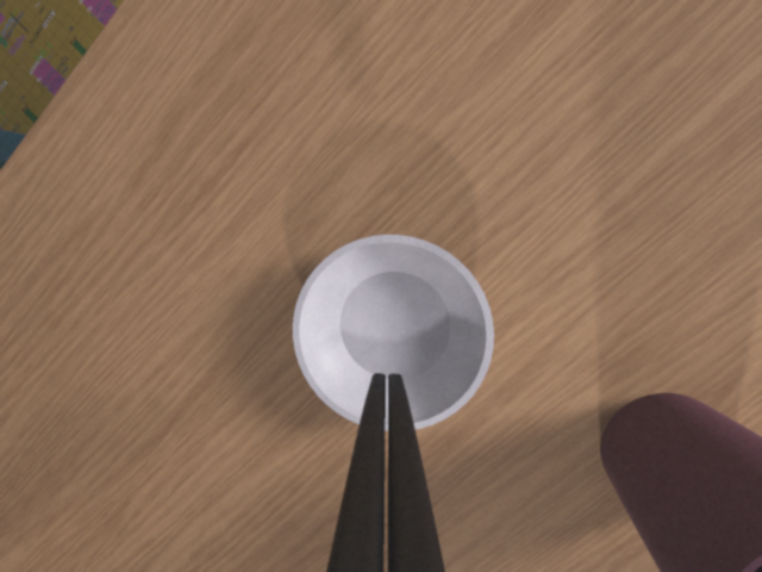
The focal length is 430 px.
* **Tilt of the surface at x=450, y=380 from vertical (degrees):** 45
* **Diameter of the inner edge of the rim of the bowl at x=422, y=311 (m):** 0.10
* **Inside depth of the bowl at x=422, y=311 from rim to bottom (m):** 0.02
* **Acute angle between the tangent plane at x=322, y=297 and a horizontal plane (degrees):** 48
